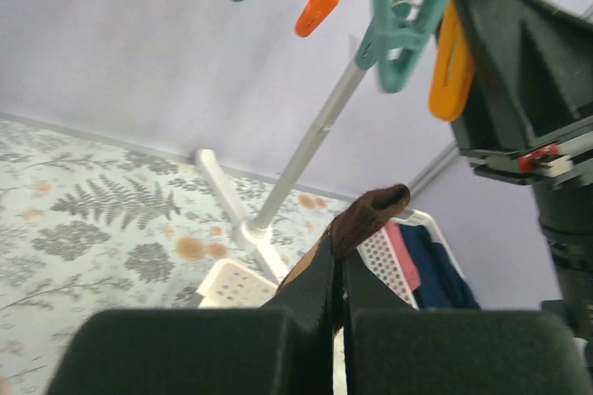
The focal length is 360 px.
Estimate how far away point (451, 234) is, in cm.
87.0
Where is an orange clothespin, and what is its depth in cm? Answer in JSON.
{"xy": [454, 67], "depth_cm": 16.1}
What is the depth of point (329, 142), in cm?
74.5
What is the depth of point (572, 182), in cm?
15.2
